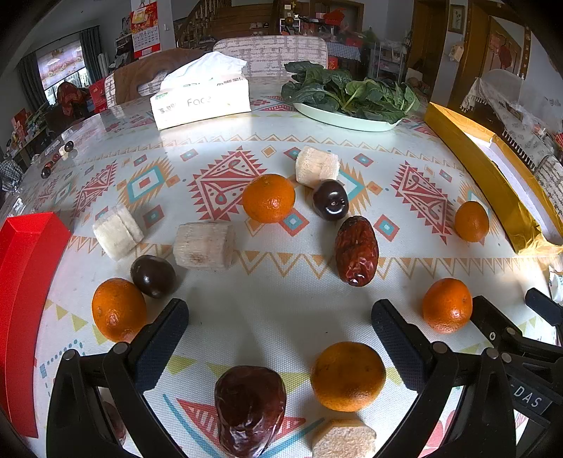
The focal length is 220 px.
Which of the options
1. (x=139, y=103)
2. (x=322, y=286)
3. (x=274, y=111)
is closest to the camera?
(x=322, y=286)

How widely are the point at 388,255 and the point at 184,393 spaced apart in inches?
5.99

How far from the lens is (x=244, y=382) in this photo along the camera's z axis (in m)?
0.069

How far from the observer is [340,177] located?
184 mm

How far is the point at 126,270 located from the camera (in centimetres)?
12.7

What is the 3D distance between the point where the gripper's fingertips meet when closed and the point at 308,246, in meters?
0.036

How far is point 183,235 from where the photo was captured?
111 millimetres

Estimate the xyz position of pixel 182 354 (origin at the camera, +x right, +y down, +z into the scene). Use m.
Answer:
(-0.054, 0.064, 0.098)

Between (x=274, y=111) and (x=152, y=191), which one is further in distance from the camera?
(x=274, y=111)

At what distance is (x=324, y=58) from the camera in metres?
0.571

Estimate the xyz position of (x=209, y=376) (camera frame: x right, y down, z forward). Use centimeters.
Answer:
(-3.7, 7.2, 9.2)

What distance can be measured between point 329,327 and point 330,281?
1.12 inches

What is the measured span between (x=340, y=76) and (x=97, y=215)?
0.338 m

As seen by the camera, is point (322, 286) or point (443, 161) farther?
point (443, 161)

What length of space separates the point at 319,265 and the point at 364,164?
12.7 centimetres

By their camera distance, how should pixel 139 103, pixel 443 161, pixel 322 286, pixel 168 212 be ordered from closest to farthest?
pixel 322 286
pixel 168 212
pixel 443 161
pixel 139 103

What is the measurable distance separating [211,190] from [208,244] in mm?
80

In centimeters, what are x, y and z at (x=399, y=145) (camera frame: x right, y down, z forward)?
(15.2, -11.8, 23.0)

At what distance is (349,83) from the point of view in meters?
0.224

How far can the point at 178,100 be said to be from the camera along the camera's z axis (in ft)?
0.737

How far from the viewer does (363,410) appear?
0.261ft

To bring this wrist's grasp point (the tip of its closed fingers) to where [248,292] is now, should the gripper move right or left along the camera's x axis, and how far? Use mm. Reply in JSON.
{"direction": "left", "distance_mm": 18}

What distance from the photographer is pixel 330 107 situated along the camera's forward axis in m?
0.236

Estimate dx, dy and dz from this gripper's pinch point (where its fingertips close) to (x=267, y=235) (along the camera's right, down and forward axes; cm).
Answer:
(-0.8, -3.6, 1.5)

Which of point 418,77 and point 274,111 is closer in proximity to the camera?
point 274,111

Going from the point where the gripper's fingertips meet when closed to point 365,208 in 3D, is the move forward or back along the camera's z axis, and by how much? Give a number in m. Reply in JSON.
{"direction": "forward", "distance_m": 0.031}

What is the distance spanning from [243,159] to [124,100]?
851 millimetres
